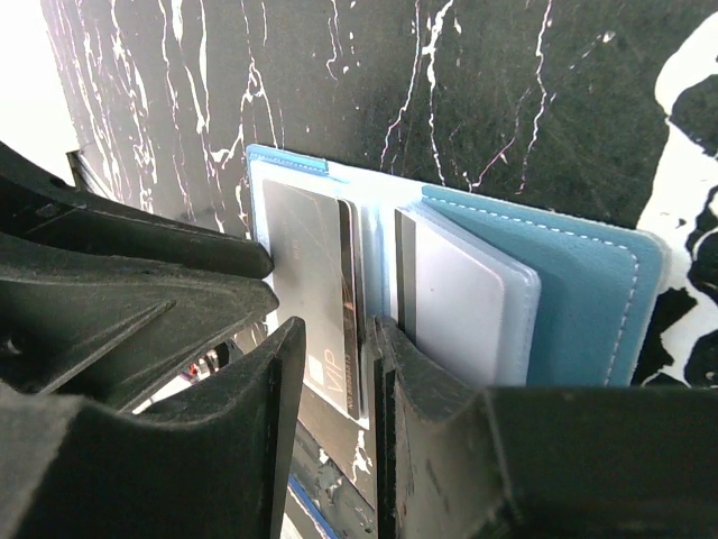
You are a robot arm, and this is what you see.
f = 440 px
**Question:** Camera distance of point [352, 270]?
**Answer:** approx. 142 mm

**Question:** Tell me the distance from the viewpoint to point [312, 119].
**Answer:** approx. 149 mm

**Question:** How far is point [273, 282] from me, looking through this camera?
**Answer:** approx. 192 mm

